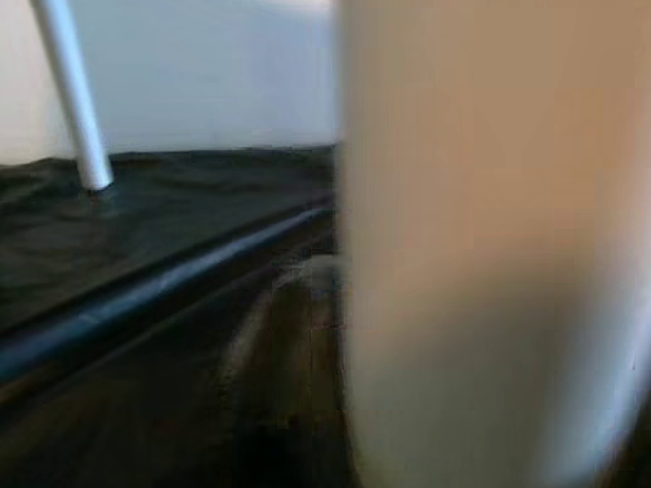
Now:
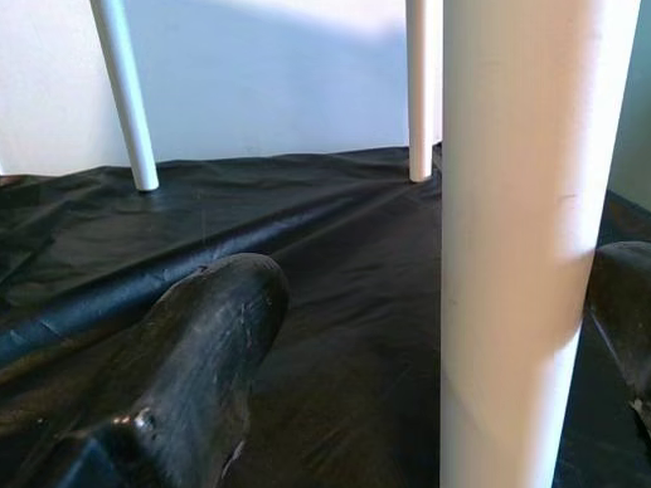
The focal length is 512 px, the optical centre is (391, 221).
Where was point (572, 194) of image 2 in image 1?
moved
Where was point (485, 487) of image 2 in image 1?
out of view
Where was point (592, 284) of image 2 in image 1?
on the gripper
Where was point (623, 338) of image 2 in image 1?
on the gripper
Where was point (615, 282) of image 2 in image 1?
on the gripper
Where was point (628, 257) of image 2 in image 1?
on the gripper
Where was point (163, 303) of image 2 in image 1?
on the gripper
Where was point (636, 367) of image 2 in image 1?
on the gripper
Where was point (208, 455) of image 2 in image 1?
on the gripper
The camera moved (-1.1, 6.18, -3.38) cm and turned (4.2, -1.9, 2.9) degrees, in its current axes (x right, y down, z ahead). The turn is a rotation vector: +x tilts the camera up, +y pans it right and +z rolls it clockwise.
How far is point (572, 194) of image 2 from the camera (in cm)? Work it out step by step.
Match in image 1: it moved, so can't triangulate
Depth by eye ~ 8.4 cm
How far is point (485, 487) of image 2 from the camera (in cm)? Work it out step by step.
Match in image 1: out of view, so can't triangulate
Depth by eye ~ 11.1 cm
